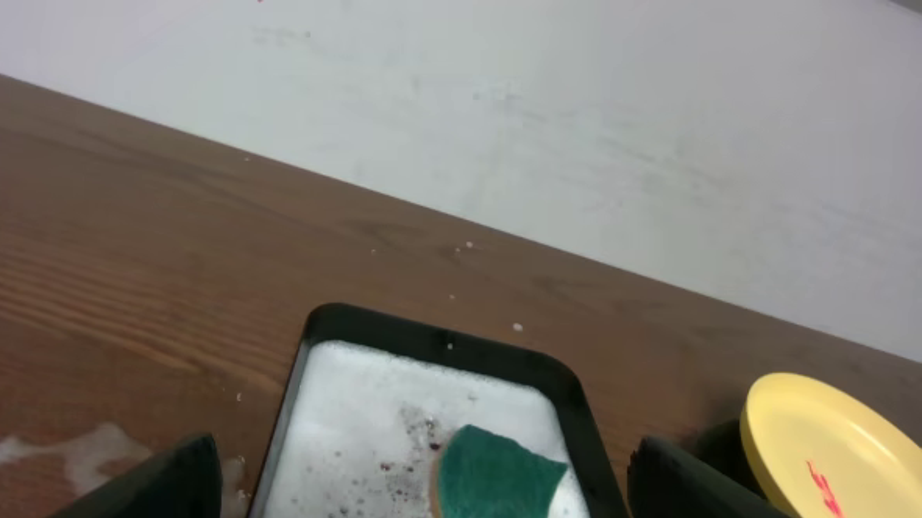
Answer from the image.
Q: Starting from the current fingertip position, how should the arm move in the gripper frame to reach the yellow plate located at [833, 459]? (Unit: centimeters) Format: JSON Use signs: + is left and down and forward.
A: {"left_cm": -31.3, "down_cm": 22.0, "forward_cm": 21.6}
